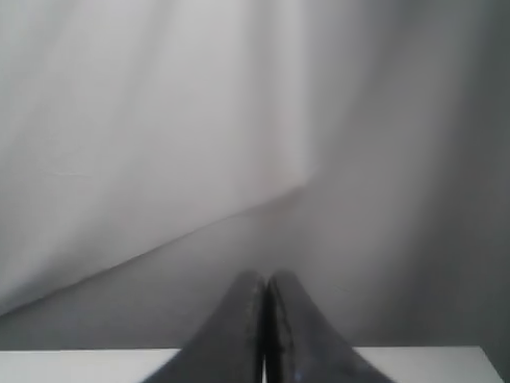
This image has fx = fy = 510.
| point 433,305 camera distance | 97.7 centimetres. |
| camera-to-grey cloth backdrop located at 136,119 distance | 87.1 centimetres. |
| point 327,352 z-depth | 7.8 centimetres. |
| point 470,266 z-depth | 95.5 centimetres. |
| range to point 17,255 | 95.3 centimetres. |
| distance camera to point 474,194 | 91.7 centimetres. |
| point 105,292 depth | 97.8 centimetres. |
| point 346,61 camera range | 84.8 centimetres. |
